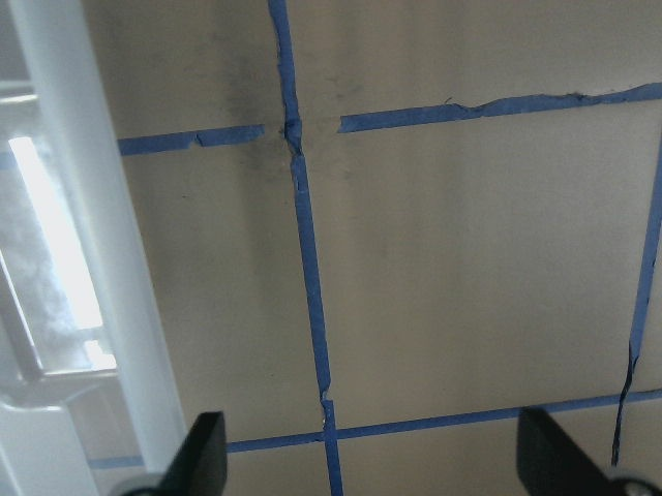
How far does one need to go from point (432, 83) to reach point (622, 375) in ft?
0.907

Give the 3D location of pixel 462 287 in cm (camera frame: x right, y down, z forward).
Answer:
(8.9, 3.0, 33.8)

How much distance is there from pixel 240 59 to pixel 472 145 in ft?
0.491

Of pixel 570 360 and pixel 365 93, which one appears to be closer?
pixel 365 93

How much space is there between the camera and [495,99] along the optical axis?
0.292m

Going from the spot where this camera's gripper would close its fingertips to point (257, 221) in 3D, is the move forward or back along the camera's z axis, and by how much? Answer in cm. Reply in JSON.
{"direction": "forward", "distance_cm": 15.1}

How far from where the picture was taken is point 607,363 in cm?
37.1

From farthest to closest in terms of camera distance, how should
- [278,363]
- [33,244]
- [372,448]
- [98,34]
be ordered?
[372,448]
[278,363]
[33,244]
[98,34]

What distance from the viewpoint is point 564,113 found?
0.977 ft

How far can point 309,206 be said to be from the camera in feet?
1.014

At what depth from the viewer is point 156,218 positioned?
30.6 cm

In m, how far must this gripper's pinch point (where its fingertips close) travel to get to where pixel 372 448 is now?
0.251

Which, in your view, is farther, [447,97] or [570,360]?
[570,360]

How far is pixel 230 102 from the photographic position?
283 mm

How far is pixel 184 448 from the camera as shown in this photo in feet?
0.399

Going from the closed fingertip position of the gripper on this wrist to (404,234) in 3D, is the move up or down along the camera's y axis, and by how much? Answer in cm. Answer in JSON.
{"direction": "up", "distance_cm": 6.7}

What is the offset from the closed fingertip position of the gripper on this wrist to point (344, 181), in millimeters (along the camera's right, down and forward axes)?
(-6, -101, 145)

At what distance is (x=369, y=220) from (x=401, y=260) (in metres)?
0.037

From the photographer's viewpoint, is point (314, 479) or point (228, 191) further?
point (314, 479)

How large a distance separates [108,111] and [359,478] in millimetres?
335

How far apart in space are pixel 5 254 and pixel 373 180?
24.2cm

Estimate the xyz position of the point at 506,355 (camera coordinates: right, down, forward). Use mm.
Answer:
(128, 84, 362)

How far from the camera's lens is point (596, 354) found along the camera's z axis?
0.367 meters

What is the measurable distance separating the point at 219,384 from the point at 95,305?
0.104 meters

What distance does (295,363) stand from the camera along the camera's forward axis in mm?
352

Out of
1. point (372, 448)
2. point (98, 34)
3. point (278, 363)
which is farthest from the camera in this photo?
point (372, 448)

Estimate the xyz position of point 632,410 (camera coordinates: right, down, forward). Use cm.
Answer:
(24.3, 13.6, 39.0)
